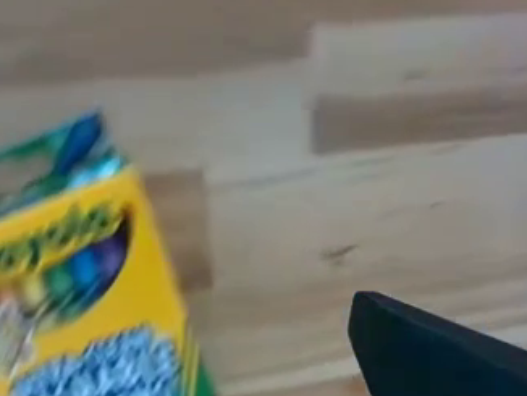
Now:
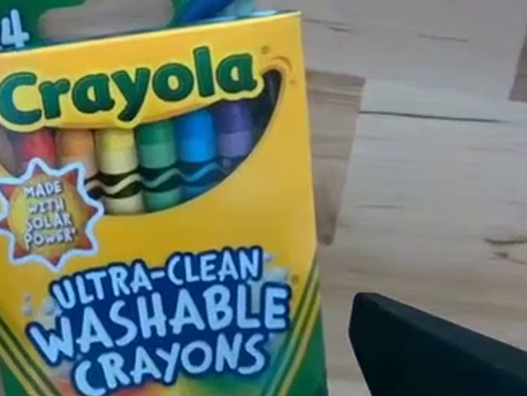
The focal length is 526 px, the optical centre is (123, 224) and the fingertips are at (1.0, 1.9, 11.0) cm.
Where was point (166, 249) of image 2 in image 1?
[83, 341]
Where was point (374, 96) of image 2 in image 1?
[213, 179]
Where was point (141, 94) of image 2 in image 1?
[39, 248]
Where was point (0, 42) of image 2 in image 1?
out of view
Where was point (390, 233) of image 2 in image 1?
[253, 268]
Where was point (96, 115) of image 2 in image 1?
[12, 270]
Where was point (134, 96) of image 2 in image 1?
[35, 251]
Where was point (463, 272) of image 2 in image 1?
[311, 281]
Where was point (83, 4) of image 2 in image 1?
out of view
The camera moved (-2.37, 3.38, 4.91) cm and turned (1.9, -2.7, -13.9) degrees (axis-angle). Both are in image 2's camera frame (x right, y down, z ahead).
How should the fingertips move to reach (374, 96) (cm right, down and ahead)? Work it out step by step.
Same point in image 1: (213, 179)
Lens distortion: small
Corrected for the turn = (213, 179) rotated by (-1.9, 2.7, 13.9) degrees = (245, 222)
Shift in x = 245 - 374 = -129 px
Pixels from centre = 245 - 123 = 122 px
Depth = (focal length × move right - pixels from centre × move ahead) / shift = (526 × (-2.37) - 122 × 4.91) / (-129) = (-1246.62 - 599.02) / (-129) = -1845.64 / (-129) = 14.3 cm
Right of the camera = (x - centre x) × depth / focal length = (374 - 123) × 14.3 / 526 = 6.8 cm
Down from the camera = (y - centre y) × depth / focal length = (96 - 224) × 14.3 / 526 = -3.5 cm
From the fingertips = (right, down, depth) - fingertips = (6.8, -3.5, 14.3) - (1.0, 1.9, 11.0) = (5.8, -5.4, 3.3) cm
Between the fingers? no
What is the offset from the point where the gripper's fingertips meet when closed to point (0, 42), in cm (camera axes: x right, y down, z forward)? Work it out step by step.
Same point in image 1: out of view, so can't triangulate
Depth ≈ 12.5 cm
Right of the camera = (x - centre x) × depth / focal length = (0 - 123) × 12.5 / 526 = -2.9 cm
Down from the camera = (y - centre y) × depth / focal length = (42 - 224) × 12.5 / 526 = -4.3 cm
From the fingertips = (right, down, depth) - fingertips = (-2.9, -4.3, 12.5) - (1.0, 1.9, 11.0) = (-3.9, -6.2, 1.5) cm
Between the fingers? no
